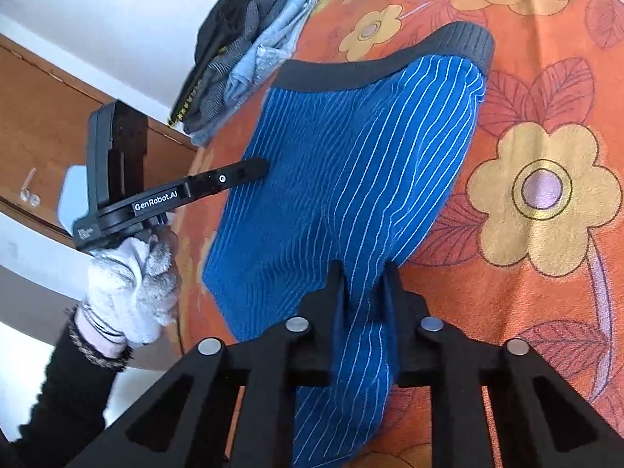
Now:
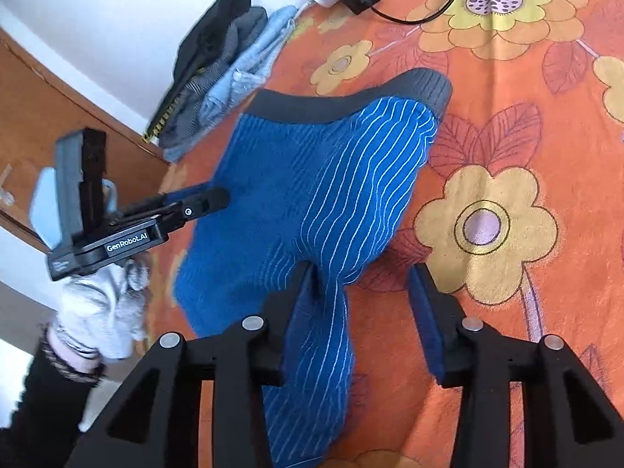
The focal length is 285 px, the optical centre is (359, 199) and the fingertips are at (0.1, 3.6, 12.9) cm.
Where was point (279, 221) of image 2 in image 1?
[314, 194]
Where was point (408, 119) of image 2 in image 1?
[455, 78]
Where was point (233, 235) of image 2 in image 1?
[264, 212]
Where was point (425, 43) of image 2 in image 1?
[459, 3]
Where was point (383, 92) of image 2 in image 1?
[421, 50]
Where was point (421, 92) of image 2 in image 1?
[464, 47]
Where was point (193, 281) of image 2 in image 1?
[222, 263]
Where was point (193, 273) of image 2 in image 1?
[222, 254]
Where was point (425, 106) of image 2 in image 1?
[472, 62]
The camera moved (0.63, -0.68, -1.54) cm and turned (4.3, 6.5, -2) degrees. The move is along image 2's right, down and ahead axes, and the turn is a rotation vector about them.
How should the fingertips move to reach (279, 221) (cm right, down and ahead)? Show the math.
Same point in image 1: (314, 194)
Lens distortion: small
With the camera's turn undone = (314, 194) rotated by (-4.3, -6.5, 2) degrees = (280, 213)
Disparity in y = 213 - 221 = -8 px, too small to triangulate
Depth by eye ≈ 18.3 cm
Right of the camera ≈ -5.3 cm
Down from the camera ≈ 1.5 cm
From the fingertips = (right, down, depth) - fingertips = (-5.3, 1.5, 18.3) - (0.1, 3.6, 12.9) = (-5.4, -2.1, 5.4) cm
Between the fingers? no
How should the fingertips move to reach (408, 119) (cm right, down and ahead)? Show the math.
Same point in image 1: (455, 78)
Lens distortion: too large to triangulate
Depth by eye ≈ 13.9 cm
Right of the camera = (x - centre x) * depth / focal length = (408 - 359) * 13.9 / 285 = 2.4 cm
Down from the camera = (y - centre y) * depth / focal length = (119 - 199) * 13.9 / 285 = -3.9 cm
From the fingertips = (right, down, depth) - fingertips = (2.4, -3.9, 13.9) - (0.1, 3.6, 12.9) = (2.3, -7.5, 1.0) cm
Between the fingers? no
